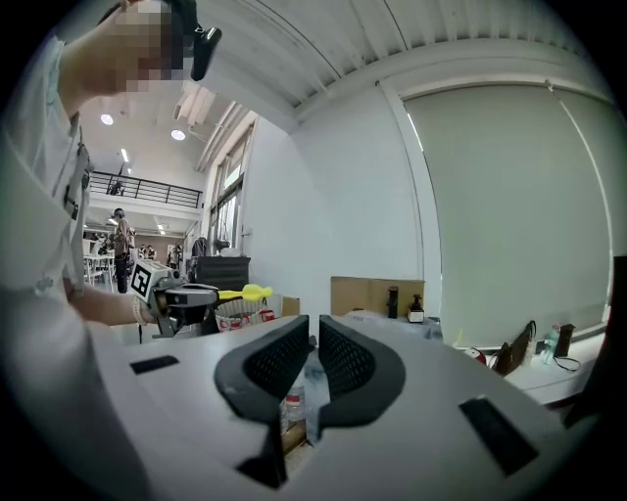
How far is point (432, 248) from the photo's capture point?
2.207ft

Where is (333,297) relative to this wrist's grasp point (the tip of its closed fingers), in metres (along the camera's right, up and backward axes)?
(0.162, -0.331, -0.930)

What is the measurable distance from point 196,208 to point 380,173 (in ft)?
21.688

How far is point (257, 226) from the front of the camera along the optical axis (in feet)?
6.093

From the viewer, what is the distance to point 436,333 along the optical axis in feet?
1.542

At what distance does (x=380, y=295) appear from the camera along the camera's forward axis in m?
0.826

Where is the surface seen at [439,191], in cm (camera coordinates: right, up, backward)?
(85.4, 36.7, -77.5)

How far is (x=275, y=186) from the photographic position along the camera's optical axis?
166.8 cm

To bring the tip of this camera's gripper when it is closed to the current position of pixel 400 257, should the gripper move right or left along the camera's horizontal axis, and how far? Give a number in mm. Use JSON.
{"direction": "right", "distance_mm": 535}

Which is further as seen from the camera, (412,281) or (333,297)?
(333,297)

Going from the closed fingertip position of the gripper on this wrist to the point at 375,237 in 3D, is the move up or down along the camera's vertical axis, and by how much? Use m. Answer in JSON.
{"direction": "up", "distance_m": 0.108}

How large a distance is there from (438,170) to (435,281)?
2.517ft

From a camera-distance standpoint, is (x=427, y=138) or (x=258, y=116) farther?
(x=258, y=116)

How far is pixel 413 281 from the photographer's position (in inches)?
28.08

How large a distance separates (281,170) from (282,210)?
53.6 cm

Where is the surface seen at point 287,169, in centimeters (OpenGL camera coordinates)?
(-28.3, 86.6, -155.5)

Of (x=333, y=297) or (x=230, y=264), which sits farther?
(x=230, y=264)

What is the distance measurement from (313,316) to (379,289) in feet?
2.064

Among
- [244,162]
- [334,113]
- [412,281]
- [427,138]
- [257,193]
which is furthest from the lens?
[244,162]

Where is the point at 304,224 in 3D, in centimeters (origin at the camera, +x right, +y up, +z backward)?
(-7.5, 19.2, -132.2)

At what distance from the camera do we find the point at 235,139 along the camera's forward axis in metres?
3.828

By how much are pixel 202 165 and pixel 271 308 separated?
6.855 m

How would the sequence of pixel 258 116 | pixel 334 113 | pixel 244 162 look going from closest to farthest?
pixel 334 113, pixel 258 116, pixel 244 162

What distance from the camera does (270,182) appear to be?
1750mm

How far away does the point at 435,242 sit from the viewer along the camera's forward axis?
0.664 meters

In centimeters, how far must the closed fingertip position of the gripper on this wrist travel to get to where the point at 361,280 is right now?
89.1

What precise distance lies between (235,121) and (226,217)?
3.018 meters
